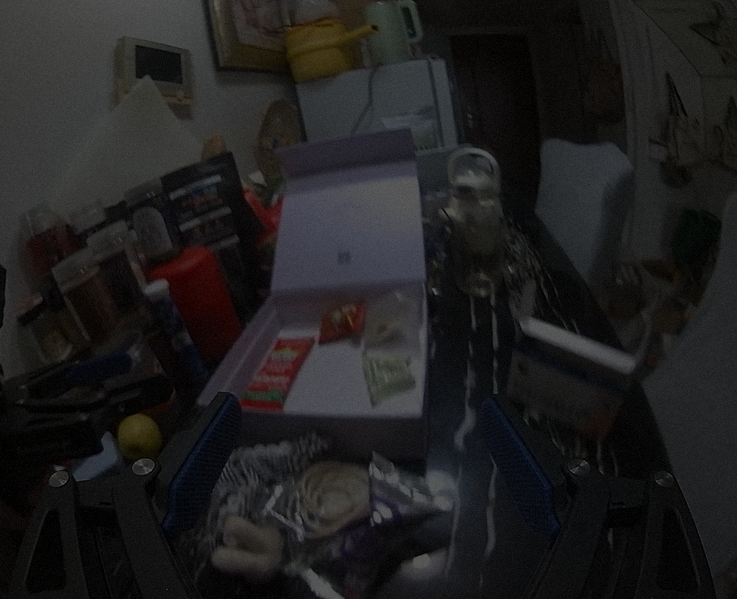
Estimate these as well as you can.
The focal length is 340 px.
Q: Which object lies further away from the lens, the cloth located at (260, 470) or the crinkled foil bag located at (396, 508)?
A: The cloth.
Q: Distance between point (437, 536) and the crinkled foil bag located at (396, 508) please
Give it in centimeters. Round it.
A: Approximately 6 centimetres.
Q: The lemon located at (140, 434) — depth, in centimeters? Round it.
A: Approximately 28 centimetres.
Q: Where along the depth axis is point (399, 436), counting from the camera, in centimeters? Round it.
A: Approximately 26 centimetres.
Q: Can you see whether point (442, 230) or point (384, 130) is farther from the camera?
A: Point (442, 230).
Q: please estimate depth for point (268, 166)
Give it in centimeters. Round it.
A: Approximately 71 centimetres.
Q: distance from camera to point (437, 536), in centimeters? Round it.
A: Approximately 21 centimetres.
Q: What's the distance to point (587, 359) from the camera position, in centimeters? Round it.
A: Approximately 23 centimetres.
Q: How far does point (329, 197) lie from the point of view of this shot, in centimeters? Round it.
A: Approximately 51 centimetres.
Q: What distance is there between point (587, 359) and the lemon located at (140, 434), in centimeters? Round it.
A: Approximately 44 centimetres.
